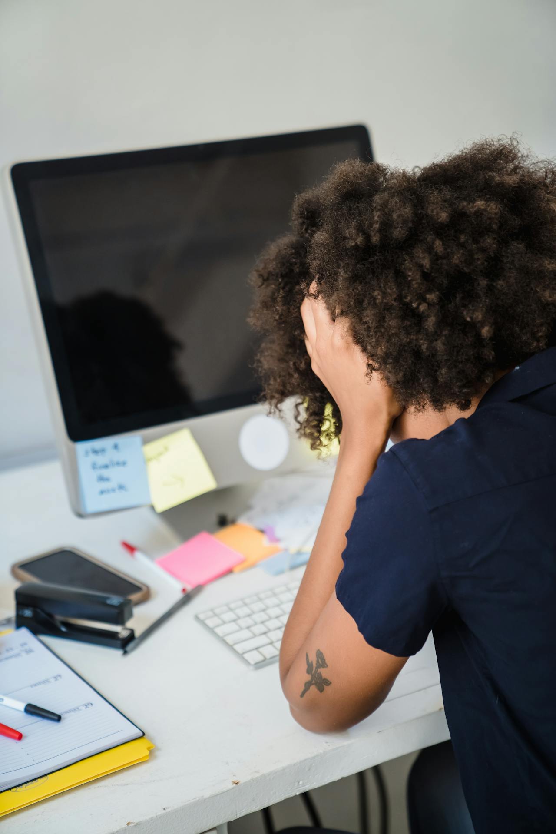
Quick one: depth of the white keyboard at (253, 623)? Tell me briefly.
It's 1.040 metres away.

Quick one: depth of the black stapler at (71, 609)? Tell me briefly.
It's 1.041 metres away.

Quick one: depth of the pink sticky note at (200, 560)? Tell me briefly.
It's 1.168 metres away.

Quick one: depth of the phone case at (28, 574)? Tell me briefly.
It's 1.147 metres away.

Quick one: depth of the smartphone at (80, 574)? Tell me briefly.
It's 1.144 metres away.

Quick one: depth of the spot at (175, 487)? Tell me briefly.
It's 1.196 metres away.

For this image, is the spot at (432, 556) less than 0.4 metres away from the camera?
no

